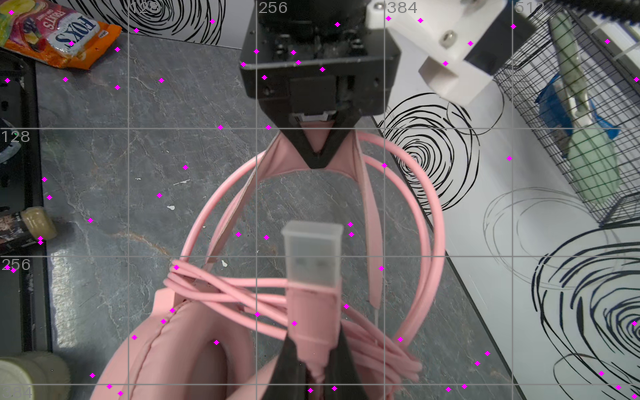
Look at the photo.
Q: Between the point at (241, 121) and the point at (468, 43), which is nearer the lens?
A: The point at (468, 43).
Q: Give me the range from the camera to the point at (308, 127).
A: 16.5 cm.
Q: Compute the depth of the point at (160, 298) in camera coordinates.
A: 12.7 cm.
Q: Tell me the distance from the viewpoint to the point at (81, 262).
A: 28.0 cm.
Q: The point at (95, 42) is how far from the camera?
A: 38.4 cm.
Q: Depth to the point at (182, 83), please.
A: 45.2 cm.
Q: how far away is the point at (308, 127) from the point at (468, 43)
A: 10.1 cm.
